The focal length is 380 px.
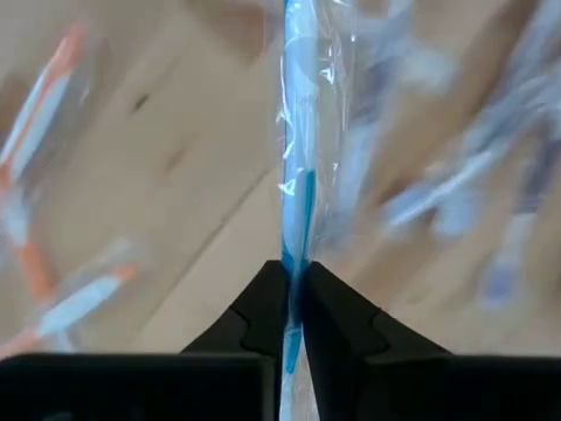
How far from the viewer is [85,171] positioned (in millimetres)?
195

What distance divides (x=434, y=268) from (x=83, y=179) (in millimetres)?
223

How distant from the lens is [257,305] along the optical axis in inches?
2.99

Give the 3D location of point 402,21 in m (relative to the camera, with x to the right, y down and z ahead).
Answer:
(0.064, -0.099, 0.203)

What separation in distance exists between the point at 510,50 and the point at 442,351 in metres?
0.22

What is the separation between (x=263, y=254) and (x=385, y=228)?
7.7 centimetres

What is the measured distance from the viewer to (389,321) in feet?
0.23

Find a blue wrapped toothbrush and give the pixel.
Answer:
[293, 200]

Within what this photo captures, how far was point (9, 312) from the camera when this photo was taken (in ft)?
0.69

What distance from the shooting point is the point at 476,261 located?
0.26 m

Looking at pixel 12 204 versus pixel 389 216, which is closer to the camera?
pixel 12 204

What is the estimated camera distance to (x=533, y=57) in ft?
0.72

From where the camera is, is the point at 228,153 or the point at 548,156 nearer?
the point at 228,153

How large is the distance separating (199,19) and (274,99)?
5.4 cm

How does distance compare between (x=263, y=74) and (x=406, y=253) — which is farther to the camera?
(x=406, y=253)

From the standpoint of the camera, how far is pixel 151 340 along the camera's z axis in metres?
0.23

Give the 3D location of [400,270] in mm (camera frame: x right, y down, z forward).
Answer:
(78, 40, 254)

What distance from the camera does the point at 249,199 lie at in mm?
218
